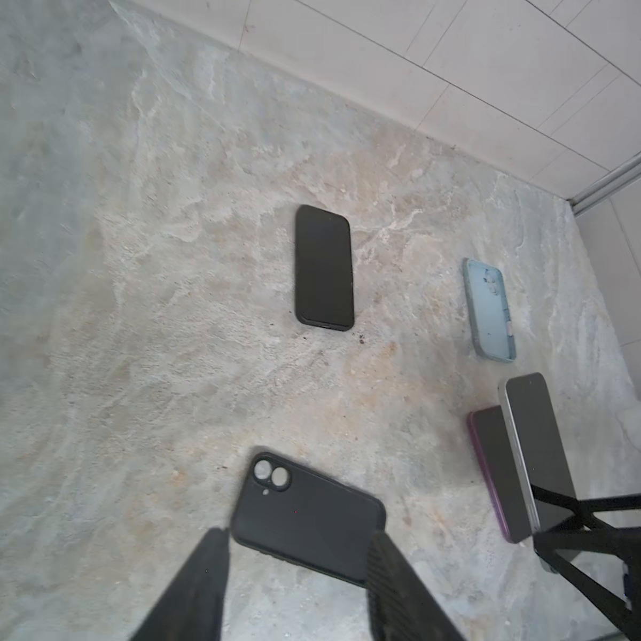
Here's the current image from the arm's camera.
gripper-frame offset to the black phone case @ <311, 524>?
right 15 mm, down 205 mm and forward 167 mm
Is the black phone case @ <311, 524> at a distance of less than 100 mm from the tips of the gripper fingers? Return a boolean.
false
